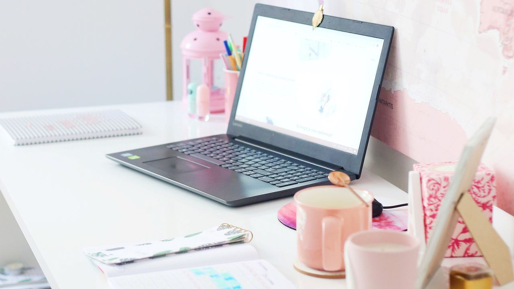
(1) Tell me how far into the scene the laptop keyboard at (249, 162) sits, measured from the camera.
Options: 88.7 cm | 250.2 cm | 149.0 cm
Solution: 149.0 cm
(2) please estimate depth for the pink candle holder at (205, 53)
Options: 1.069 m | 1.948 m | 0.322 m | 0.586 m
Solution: 1.948 m
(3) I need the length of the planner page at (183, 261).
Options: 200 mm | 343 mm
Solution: 200 mm
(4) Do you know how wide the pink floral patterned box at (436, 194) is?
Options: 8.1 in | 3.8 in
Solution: 3.8 in
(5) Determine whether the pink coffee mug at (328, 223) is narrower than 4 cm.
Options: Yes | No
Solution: No
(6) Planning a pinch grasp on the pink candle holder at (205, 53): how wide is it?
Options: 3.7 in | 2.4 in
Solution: 3.7 in
